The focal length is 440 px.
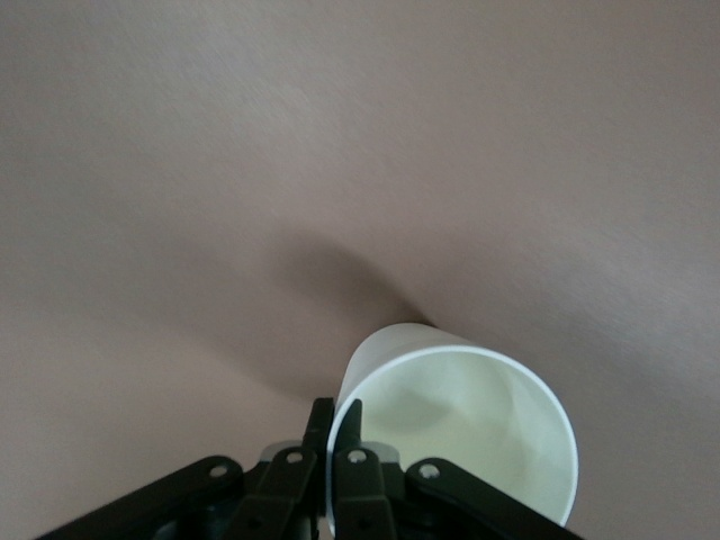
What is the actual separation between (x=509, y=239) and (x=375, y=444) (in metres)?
0.110

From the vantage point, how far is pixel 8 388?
0.706 ft

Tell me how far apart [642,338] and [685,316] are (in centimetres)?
2.1

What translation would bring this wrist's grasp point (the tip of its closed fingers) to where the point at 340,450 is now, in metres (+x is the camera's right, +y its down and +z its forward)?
(0.004, -0.012, -0.040)

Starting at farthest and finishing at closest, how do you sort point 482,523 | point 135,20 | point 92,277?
point 92,277 → point 135,20 → point 482,523

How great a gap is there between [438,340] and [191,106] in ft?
0.469

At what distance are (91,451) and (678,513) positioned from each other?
0.302 m

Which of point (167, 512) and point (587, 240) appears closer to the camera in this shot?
point (167, 512)

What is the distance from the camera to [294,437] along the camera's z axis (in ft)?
0.713

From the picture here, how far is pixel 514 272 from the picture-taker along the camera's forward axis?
0.198 meters

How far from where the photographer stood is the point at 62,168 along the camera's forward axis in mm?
193

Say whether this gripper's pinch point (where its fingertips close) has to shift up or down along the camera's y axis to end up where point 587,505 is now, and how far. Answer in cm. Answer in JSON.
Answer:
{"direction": "down", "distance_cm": 5.6}

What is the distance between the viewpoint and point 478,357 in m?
0.196

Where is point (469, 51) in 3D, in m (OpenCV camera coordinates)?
(0.044, -0.093, 0.180)

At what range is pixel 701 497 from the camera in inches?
8.64

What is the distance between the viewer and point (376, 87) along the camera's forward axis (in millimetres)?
184

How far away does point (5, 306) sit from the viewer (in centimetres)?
20.7

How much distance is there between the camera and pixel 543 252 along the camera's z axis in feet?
0.643

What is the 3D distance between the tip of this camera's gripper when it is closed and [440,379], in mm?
64

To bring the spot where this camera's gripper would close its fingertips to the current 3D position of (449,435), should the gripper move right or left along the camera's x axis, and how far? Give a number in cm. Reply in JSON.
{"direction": "right", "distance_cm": 5.0}

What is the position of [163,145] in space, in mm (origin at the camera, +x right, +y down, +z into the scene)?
(-88, -57, 190)

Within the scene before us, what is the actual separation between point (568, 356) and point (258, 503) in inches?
6.53

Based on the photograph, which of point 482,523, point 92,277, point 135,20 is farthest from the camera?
point 92,277

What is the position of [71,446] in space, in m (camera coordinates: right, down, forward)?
(-0.150, 0.088, 0.221)

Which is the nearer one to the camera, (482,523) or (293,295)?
(482,523)

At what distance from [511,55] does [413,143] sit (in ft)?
0.175

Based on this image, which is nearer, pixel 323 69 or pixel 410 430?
pixel 323 69
